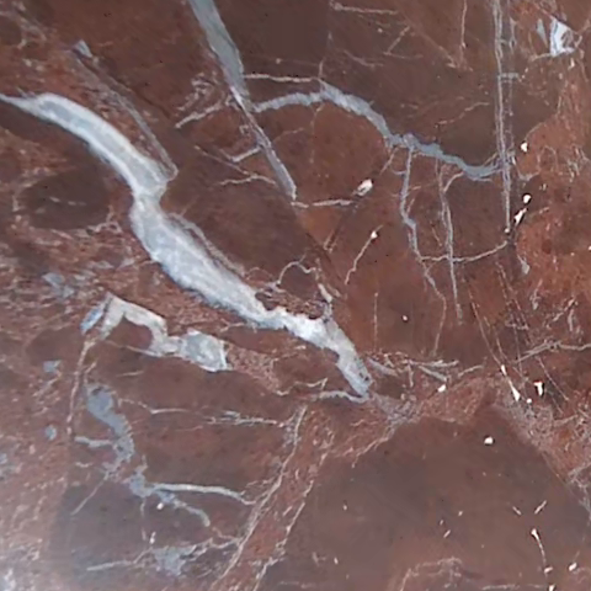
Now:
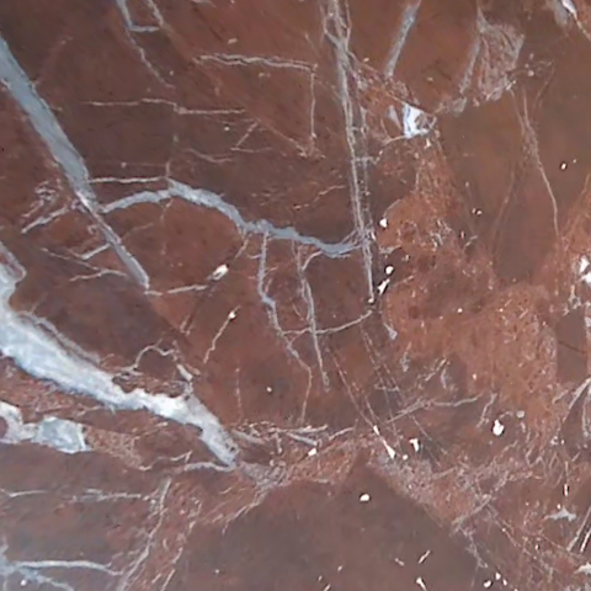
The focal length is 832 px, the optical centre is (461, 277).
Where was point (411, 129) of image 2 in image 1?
[557, 47]
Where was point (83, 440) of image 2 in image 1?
[224, 358]
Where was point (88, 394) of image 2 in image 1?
[231, 309]
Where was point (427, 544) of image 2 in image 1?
[544, 494]
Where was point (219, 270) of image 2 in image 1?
[364, 185]
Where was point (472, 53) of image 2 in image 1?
out of view
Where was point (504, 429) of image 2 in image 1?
out of view
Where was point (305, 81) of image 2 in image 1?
out of view
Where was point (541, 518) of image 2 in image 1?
out of view
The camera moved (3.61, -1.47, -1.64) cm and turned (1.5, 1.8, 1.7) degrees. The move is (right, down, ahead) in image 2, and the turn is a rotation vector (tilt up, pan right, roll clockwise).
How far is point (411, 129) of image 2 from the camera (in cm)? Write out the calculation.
Match in image 1: (557, 47)
Lens distortion: small, but non-square pixels can throw off triangulation
Depth ≈ 27.5 cm
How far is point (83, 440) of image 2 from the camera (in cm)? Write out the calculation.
Match in image 1: (224, 358)
Lens distortion: small, but non-square pixels can throw off triangulation
Depth ≈ 22.3 cm
